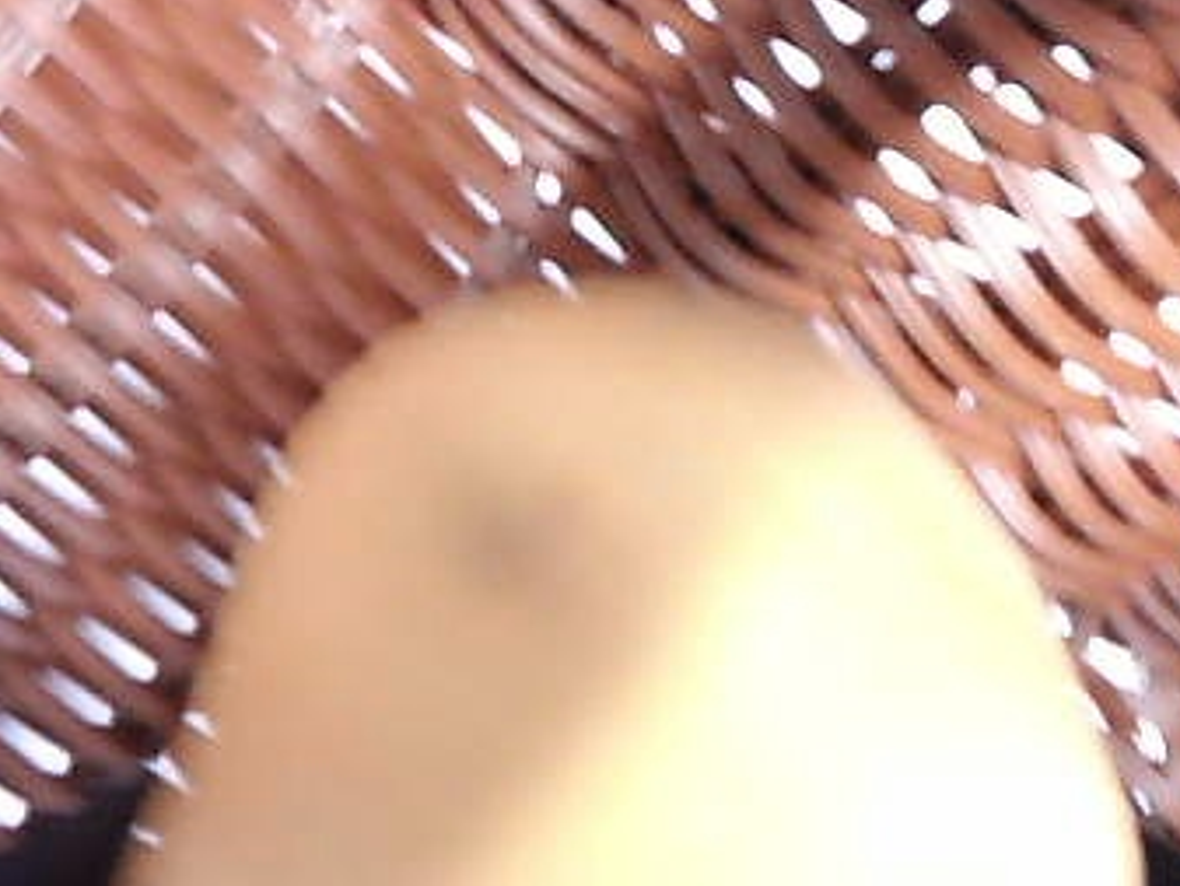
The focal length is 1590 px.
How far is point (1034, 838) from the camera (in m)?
0.09
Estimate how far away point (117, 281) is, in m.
0.16
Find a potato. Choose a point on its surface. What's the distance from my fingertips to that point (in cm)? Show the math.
Where the fingertips would meet: pixel (582, 821), depth ~ 13.3 cm
Potato: pixel (607, 831), depth ~ 8.6 cm
Ahead = object depth - fingertip depth = 8.6 - 13.3 = -4.7 cm
Right of the fingertips ~ 0.1 cm
Down from the fingertips ~ -0.9 cm
Straight-line distance = sqrt(ahead**2 + right**2 + down**2) = sqrt((-4.7)**2 + 0.1**2 + (-0.9)**2) = 4.8 cm
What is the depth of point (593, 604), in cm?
8.9
